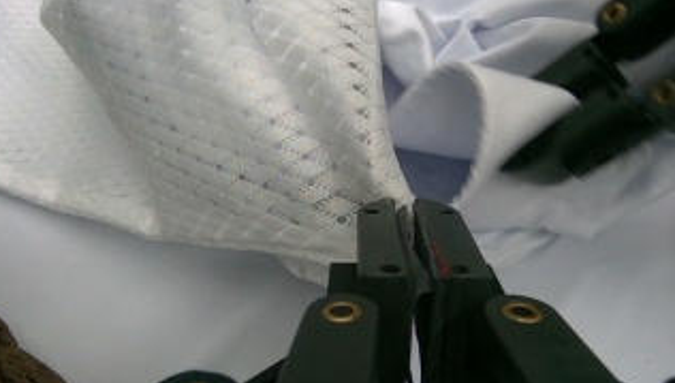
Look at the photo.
the white diamond-patterned cloth at 216,99 depth value (centimeters): 11.4
nearer of pixel 7,272 and pixel 344,187: pixel 344,187
pixel 246,140 depth (centimeters): 11.3
the white diamond-patterned cloth at 216,99 to pixel 436,362 dist (centimeters): 7.8
estimated depth of pixel 436,362 (centimeters): 7.7
range to pixel 272,259 (centimeters): 19.2
